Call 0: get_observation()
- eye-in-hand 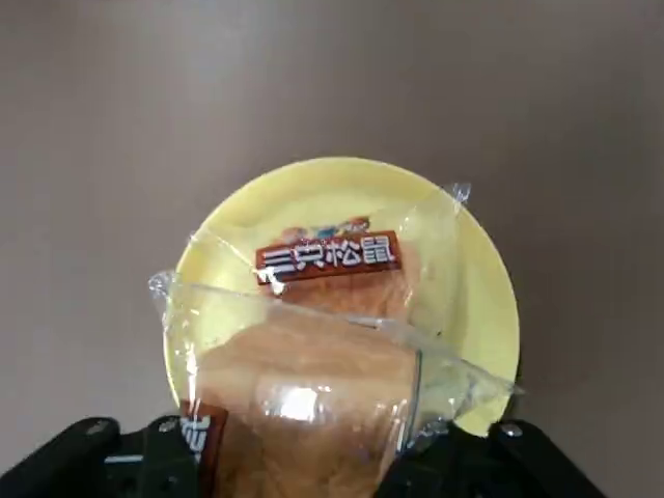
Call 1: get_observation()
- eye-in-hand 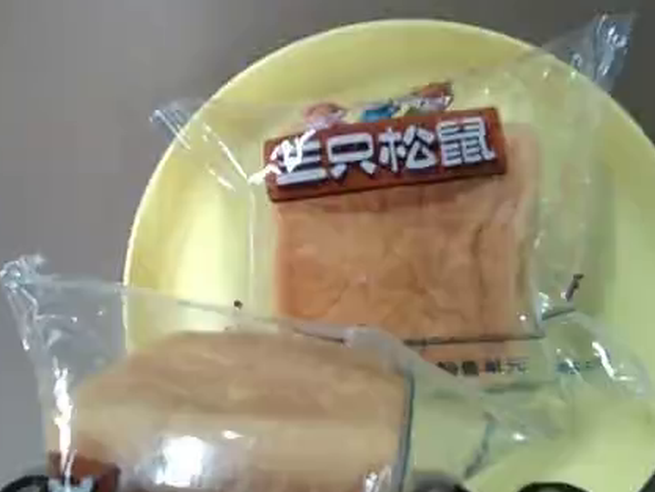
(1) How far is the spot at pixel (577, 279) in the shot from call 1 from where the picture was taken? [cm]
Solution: The photo places the spot at pixel (577, 279) in the shot from call 1 at a depth of 21.2 cm.
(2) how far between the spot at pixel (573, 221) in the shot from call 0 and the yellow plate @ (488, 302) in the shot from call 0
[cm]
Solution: A straight line from the spot at pixel (573, 221) in the shot from call 0 to the yellow plate @ (488, 302) in the shot from call 0 would be 7.2 cm long.
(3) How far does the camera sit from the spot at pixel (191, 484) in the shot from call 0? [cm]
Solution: The scene depth at the spot at pixel (191, 484) in the shot from call 0 is 7.6 cm.
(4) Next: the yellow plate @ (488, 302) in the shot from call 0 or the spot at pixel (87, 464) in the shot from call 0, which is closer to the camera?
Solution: The yellow plate @ (488, 302) in the shot from call 0 and the spot at pixel (87, 464) in the shot from call 0 differ in depth, and the closer of them is the spot at pixel (87, 464) in the shot from call 0.
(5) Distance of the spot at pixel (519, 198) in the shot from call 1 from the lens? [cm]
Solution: From the lens, the spot at pixel (519, 198) in the shot from call 1 is about 19.0 cm away.
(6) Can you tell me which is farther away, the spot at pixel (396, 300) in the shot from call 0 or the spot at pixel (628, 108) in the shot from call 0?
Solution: Ranking the spot at pixel (396, 300) in the shot from call 0 and the spot at pixel (628, 108) in the shot from call 0 by depth, the farther comes out as the spot at pixel (628, 108) in the shot from call 0.
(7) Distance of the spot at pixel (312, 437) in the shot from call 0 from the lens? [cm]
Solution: The spot at pixel (312, 437) in the shot from call 0 has a depth from the camera of 11.0 cm.
